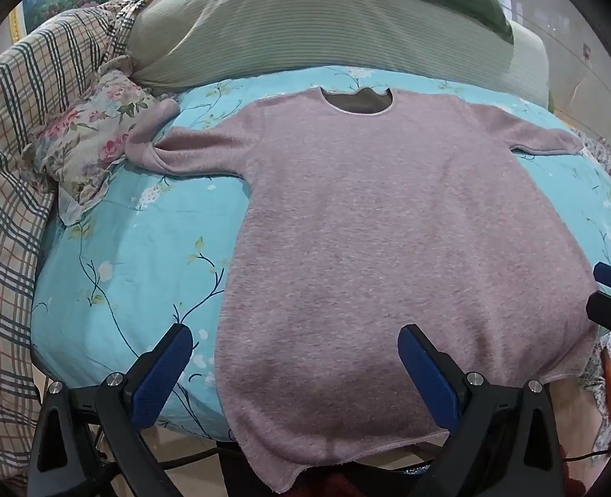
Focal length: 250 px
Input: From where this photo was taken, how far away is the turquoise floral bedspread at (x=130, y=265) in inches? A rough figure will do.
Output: 10 in from the camera.
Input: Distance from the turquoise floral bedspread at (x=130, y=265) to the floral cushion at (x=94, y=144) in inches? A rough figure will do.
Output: About 13 in.
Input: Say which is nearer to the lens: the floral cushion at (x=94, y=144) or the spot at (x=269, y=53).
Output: That would be the floral cushion at (x=94, y=144).
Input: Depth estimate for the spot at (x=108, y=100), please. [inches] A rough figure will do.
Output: That's 14 in.
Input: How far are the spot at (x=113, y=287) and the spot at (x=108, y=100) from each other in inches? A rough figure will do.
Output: Looks like 19 in.
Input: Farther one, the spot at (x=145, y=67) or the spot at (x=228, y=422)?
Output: That would be the spot at (x=145, y=67).
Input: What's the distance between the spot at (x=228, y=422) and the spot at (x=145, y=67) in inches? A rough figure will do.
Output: I'd say 33 in.
